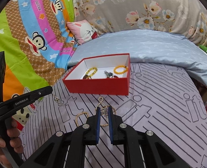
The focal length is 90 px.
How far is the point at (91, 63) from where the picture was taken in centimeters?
around 42.7cm
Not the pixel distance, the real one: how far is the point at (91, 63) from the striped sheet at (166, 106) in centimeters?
around 37.3cm
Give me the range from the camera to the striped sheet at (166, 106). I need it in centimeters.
around 18.4cm
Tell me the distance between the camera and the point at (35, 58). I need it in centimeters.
around 38.9cm
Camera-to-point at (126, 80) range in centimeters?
around 21.9cm
